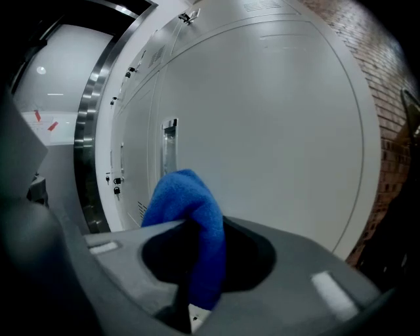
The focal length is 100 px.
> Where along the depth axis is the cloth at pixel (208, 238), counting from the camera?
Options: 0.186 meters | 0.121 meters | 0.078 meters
0.078 meters
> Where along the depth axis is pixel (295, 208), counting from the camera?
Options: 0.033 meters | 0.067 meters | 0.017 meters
0.067 meters
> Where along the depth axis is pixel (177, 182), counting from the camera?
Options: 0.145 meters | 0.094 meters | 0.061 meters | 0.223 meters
0.094 meters
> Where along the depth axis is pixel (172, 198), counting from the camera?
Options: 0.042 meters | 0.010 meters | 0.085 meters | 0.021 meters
0.085 meters
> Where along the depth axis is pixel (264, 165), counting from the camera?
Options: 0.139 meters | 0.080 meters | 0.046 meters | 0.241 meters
0.080 meters
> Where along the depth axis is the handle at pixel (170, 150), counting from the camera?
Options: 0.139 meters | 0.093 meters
0.139 meters
